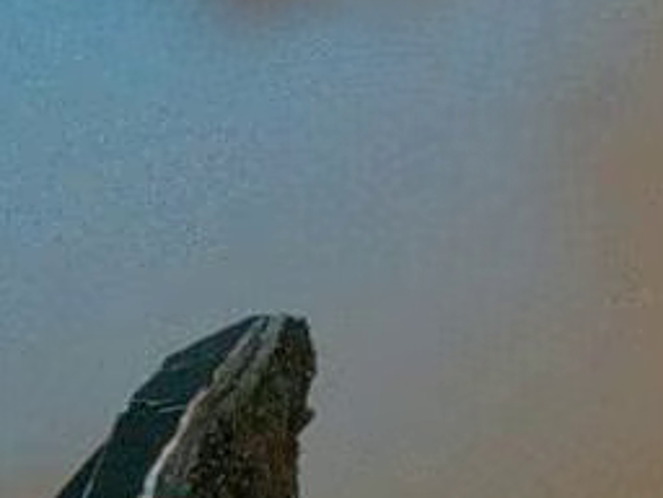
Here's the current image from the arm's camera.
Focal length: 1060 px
Could you check if the spot at pixel (x=172, y=374) is closer to the camera than 20 centimeters? (yes/no)
yes
I want to know how far the spot at pixel (x=187, y=465) is from the spot at pixel (x=239, y=364).
1.8 centimeters
How much farther into the scene does the spot at pixel (x=275, y=470) lie than the spot at pixel (x=187, y=465)?
2.2 centimeters
the depth at the spot at pixel (x=239, y=364)?
10.2 centimeters
Length of the straight line joining the spot at pixel (x=275, y=470) and the spot at pixel (x=172, y=374)?
1.6 centimeters
